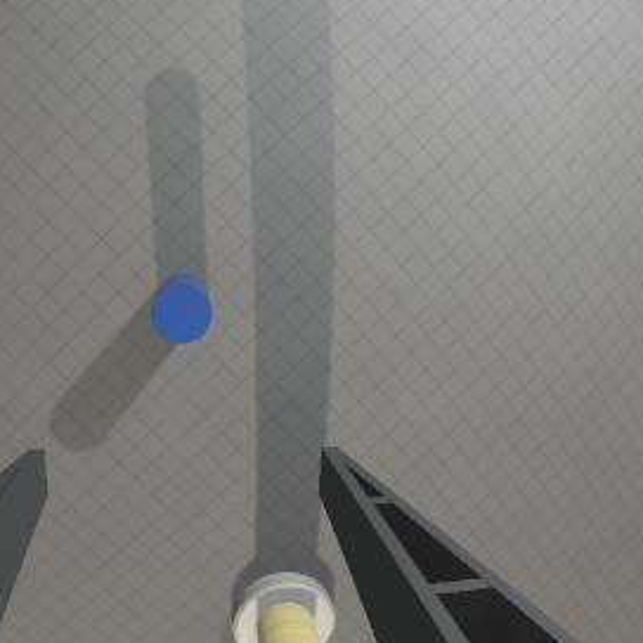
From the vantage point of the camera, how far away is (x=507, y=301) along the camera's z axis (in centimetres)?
52.4

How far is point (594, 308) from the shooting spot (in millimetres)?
543

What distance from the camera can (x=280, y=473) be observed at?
0.508m

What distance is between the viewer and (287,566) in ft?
1.716

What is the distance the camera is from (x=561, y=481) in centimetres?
56.5

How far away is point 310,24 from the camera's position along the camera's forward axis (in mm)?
458

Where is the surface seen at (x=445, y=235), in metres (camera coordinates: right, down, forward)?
(0.099, -0.068, 0.504)

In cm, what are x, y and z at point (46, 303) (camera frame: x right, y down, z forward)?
(-20.5, -1.5, 45.0)

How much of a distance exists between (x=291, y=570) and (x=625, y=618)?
40.1cm

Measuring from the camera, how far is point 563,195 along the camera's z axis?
1.709 ft

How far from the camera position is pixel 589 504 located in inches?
22.73
